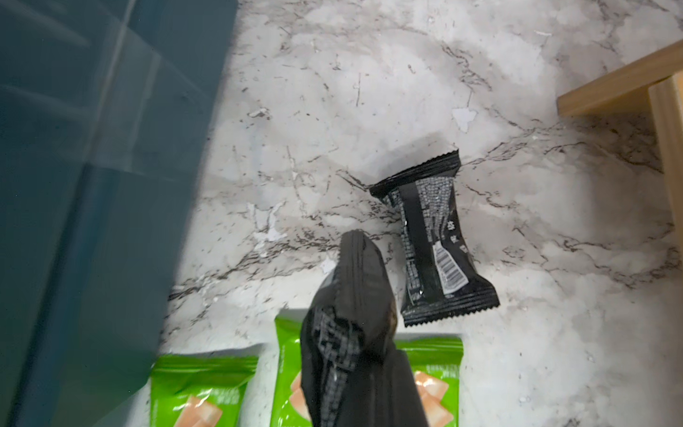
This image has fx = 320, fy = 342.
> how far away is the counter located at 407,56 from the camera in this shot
196 millimeters
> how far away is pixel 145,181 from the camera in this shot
142 millimeters
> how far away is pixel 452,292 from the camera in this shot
166 millimeters
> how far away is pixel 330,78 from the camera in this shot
195 millimeters
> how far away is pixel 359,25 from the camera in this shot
198 millimeters
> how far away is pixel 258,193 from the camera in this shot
191 millimeters
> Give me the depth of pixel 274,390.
173 millimeters
